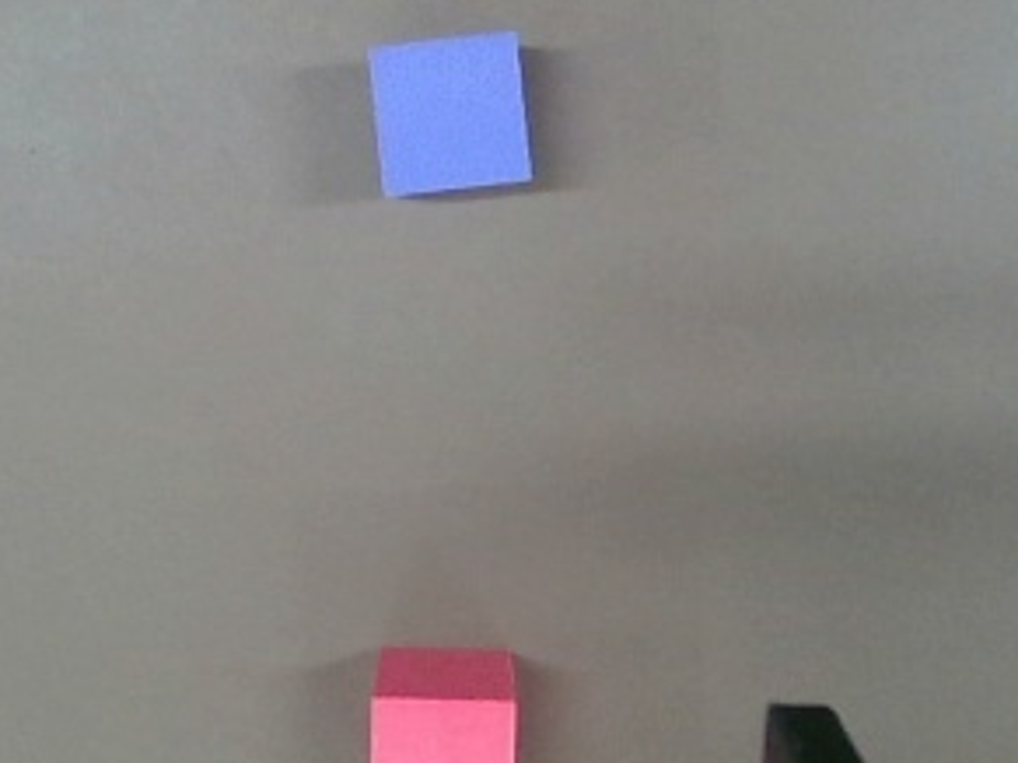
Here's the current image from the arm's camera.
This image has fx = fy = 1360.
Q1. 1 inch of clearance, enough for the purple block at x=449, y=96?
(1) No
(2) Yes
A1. (1)

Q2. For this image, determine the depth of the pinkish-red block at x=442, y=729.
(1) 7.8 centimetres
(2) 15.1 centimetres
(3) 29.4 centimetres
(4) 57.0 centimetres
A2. (4)

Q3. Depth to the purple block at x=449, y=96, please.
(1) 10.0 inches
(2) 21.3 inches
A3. (2)

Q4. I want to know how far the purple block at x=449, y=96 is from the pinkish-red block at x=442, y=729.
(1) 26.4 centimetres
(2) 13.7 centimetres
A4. (1)

